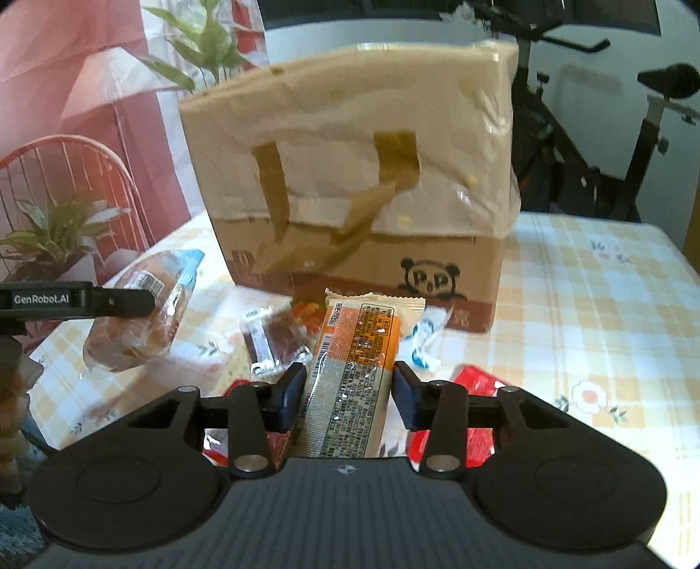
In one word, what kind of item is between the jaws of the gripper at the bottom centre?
Packet
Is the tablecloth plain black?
No, it's light and checked.
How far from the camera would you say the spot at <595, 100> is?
0.851 metres.
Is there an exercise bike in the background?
Yes, an exercise bike stands behind the table.
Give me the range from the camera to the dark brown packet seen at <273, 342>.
0.254 metres.
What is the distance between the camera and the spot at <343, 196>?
0.232 metres.
